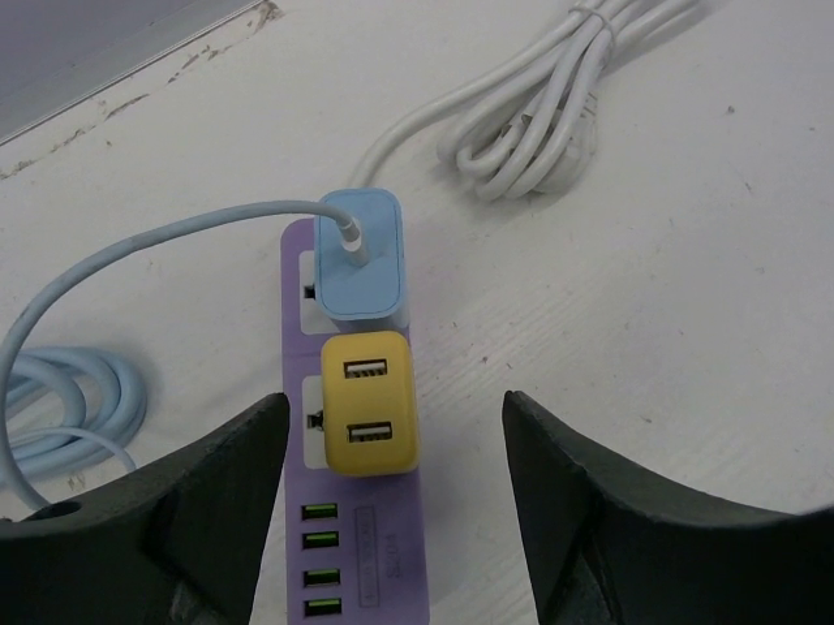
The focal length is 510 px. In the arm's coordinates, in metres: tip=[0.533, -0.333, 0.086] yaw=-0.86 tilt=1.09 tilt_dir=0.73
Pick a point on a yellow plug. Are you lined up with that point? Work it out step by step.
Yellow plug: at (372, 436)
Spot straight below the gripper: (397, 400)
Error right in the image ~ -0.006 m
Error up in the image ~ -0.010 m
Image right, in the arm's axes = (cos(yaw), sin(yaw)) = (cos(-0.86), sin(-0.86)) = (0.652, -0.758)
Image up, in the arm's axes = (-sin(yaw), cos(yaw)) = (0.758, 0.652)
Move = error right * image right + error up * image up = -0.006 * (0.652, -0.758) + (-0.010) * (0.758, 0.652) = (-0.011, -0.002) m
Goal = tip + move = (0.533, -0.333) + (-0.011, -0.002) = (0.522, -0.335) m
Distance to move = sqrt((-0.011)**2 + (-0.002)**2) = 0.011 m
Lined up (within 0.02 m)? 0.011 < 0.02, so yes
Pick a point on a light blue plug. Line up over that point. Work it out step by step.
Light blue plug: at (362, 298)
Spot straight below the gripper: (397, 400)
Error right in the image ~ -0.011 m
Error up in the image ~ 0.029 m
Image right, in the arm's axes = (cos(yaw), sin(yaw)) = (cos(-0.86), sin(-0.86)) = (0.652, -0.758)
Image up, in the arm's axes = (-sin(yaw), cos(yaw)) = (0.758, 0.652)
Move = error right * image right + error up * image up = -0.011 * (0.652, -0.758) + 0.029 * (0.758, 0.652) = (0.015, 0.027) m
Goal = tip + move = (0.533, -0.333) + (0.015, 0.027) = (0.548, -0.306) m
Distance to move = sqrt(0.015**2 + 0.027**2) = 0.031 m
Lined up before moving (within 0.02 m)? 0.031 >= 0.02, so no
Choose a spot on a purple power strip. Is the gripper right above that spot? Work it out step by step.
Purple power strip: at (378, 556)
Spot straight below the gripper: (397, 400)
Error right in the image ~ -0.008 m
Error up in the image ~ -0.050 m
Image right, in the arm's axes = (cos(yaw), sin(yaw)) = (cos(-0.86), sin(-0.86)) = (0.652, -0.758)
Image up, in the arm's axes = (-sin(yaw), cos(yaw)) = (0.758, 0.652)
Move = error right * image right + error up * image up = -0.008 * (0.652, -0.758) + (-0.050) * (0.758, 0.652) = (-0.043, -0.027) m
Goal = tip + move = (0.533, -0.333) + (-0.043, -0.027) = (0.490, -0.360) m
Distance to move = sqrt((-0.043)**2 + (-0.027)**2) = 0.051 m
Lined up (within 0.02 m)? 0.051 >= 0.02, so no
